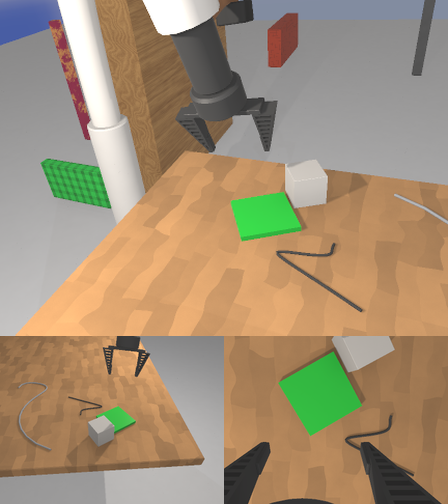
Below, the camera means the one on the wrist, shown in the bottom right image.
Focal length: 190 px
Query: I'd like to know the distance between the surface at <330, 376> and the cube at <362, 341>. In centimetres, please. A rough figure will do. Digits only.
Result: 6
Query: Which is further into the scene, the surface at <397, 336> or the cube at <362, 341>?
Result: surface at <397, 336>
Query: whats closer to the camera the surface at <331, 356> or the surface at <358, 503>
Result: surface at <331, 356>
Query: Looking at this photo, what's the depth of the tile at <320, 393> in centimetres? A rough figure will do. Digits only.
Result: 26
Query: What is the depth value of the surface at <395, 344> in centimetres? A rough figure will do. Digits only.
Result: 28
